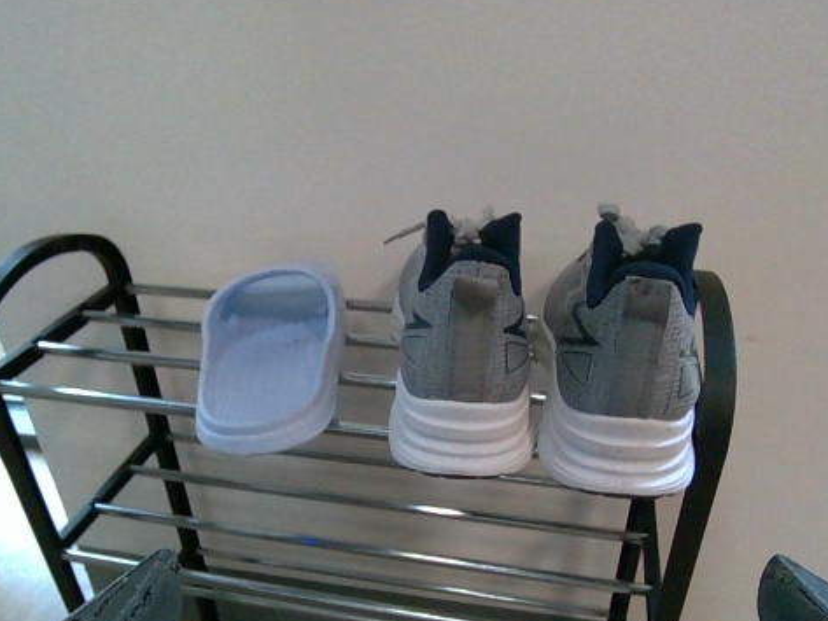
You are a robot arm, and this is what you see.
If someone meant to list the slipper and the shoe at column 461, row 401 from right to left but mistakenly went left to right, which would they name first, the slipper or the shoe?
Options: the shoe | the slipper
the slipper
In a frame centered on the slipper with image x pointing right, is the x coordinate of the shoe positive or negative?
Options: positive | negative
positive
